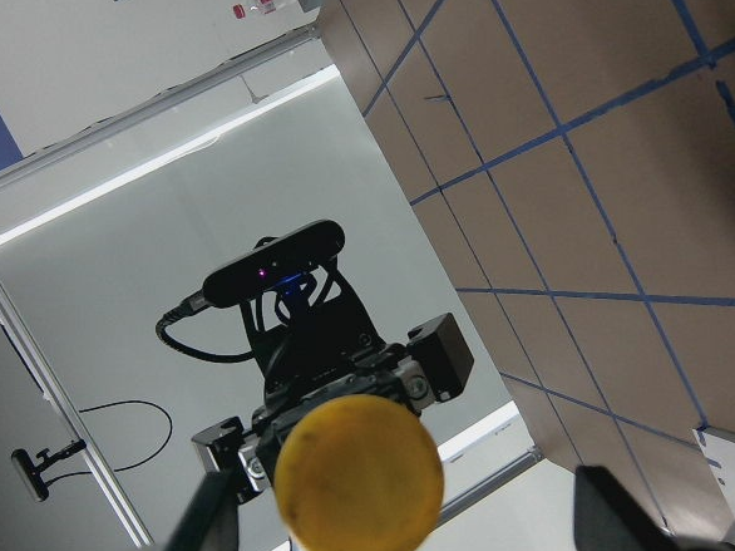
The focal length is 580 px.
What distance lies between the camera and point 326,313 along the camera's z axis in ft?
1.042

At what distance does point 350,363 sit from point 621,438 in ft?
2.975

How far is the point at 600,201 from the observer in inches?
28.99

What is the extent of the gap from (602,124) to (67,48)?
2444 millimetres

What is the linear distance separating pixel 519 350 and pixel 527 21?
755 millimetres

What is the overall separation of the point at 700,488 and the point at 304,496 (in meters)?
0.939

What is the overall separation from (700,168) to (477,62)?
1.202 ft

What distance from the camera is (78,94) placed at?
7.960 ft

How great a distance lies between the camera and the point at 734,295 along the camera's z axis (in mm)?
610

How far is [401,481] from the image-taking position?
136mm

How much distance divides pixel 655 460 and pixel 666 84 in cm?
66.2

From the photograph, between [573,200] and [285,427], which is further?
[573,200]

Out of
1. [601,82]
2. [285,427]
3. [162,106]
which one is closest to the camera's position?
[285,427]

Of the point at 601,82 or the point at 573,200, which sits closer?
the point at 601,82

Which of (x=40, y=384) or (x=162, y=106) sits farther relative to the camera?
(x=162, y=106)

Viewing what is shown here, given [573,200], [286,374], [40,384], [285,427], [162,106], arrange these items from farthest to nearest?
[162,106]
[40,384]
[573,200]
[286,374]
[285,427]

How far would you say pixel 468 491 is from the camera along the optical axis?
1.496m

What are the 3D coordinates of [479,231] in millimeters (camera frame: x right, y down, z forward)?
(217, -85, 1132)

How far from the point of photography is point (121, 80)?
2.452 m

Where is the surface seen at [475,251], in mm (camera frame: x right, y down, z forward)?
(223, -49, 1202)

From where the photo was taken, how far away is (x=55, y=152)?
134.9cm

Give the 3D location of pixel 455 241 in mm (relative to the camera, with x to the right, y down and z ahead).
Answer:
(192, -74, 1272)

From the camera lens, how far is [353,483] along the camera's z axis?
135 mm
